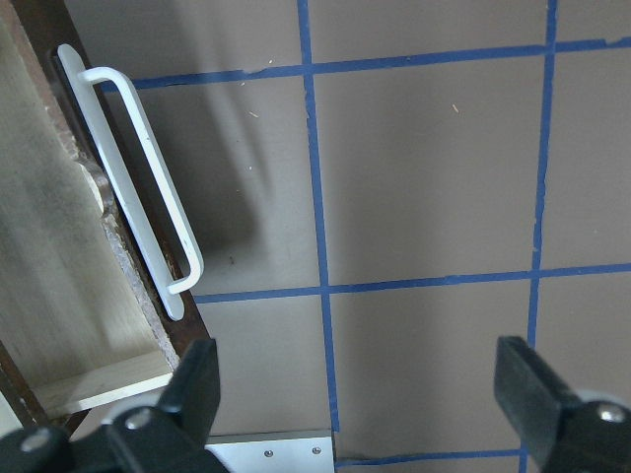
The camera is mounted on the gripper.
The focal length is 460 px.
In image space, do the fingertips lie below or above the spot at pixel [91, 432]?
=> In the picture, the fingertips are above the spot at pixel [91, 432].
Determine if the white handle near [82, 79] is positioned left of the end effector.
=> Yes.
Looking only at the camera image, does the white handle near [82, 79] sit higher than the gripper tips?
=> Yes.
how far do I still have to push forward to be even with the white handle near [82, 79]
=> Close to 6.6 in.
